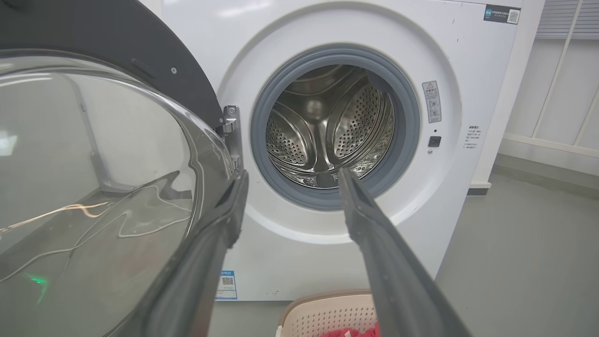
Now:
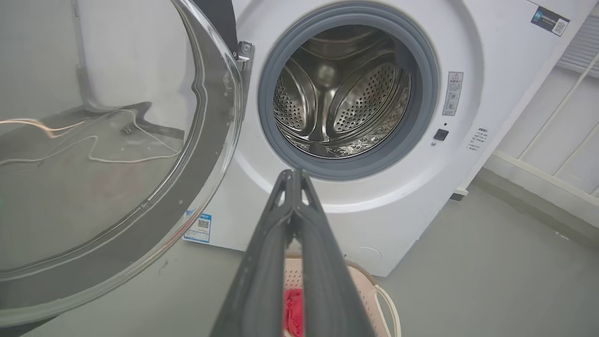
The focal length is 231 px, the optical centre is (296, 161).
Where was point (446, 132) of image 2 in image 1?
[439, 137]
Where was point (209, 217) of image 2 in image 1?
[232, 273]
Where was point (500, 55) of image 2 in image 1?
[466, 57]
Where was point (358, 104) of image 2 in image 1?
[352, 127]
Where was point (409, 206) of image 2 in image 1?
[425, 217]
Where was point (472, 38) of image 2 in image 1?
[433, 49]
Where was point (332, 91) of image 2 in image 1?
[324, 121]
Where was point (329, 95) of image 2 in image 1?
[322, 126]
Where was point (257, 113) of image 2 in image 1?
[254, 162]
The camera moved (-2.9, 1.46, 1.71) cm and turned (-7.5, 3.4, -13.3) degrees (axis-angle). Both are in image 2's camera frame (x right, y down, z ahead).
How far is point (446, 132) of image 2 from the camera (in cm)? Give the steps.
In image 1: (439, 137)
Lens distortion: small
Without the rotation = (439, 137) rotated by (7.5, -3.4, 13.3) degrees = (427, 139)
Parallax in x = 427 - 446 = -19 px
Pixels from centre = 427 - 296 = 131 px
Depth = (focal length * move right - pixels from centre * move ahead) / parallax = (231 * (-2.9) - 131 * 1.71) / (-19) = (-669.9 - 224.01) / (-19) = -893.91 / (-19) = 47.0 cm
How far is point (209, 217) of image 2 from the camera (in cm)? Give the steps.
In image 1: (232, 273)
Lens distortion: small
Without the rotation = (232, 273) rotated by (7.5, -3.4, 13.3) degrees = (200, 221)
Parallax in x = 200 - 209 = -9 px, too small to triangulate
Depth by eye ≈ 57.2 cm
